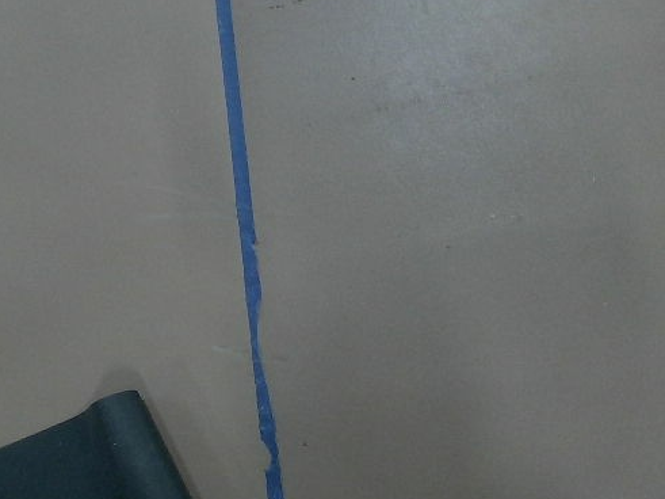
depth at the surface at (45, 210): 409 mm
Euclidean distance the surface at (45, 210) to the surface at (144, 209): 72 mm
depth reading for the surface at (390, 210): 367 mm
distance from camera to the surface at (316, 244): 372 mm
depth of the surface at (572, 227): 348 mm
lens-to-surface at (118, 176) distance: 403 mm
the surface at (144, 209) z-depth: 396 mm
